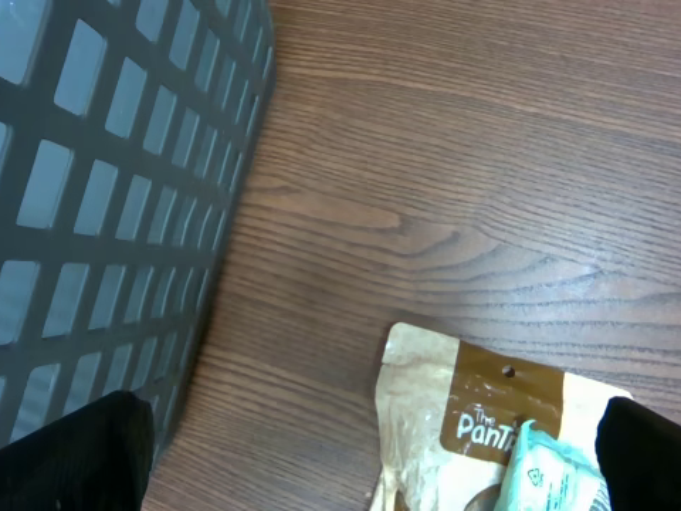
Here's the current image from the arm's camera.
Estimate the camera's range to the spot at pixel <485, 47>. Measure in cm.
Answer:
About 30.3cm from the camera.
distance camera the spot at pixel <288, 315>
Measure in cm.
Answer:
31.7cm or so.
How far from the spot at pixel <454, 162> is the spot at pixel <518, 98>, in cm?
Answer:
Roughly 5.9cm in a straight line.
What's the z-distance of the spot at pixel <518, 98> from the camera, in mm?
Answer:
Estimated at 297mm.
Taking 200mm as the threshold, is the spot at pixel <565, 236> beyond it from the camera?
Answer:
yes
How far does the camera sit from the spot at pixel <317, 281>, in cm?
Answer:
I'd say 31.5cm.
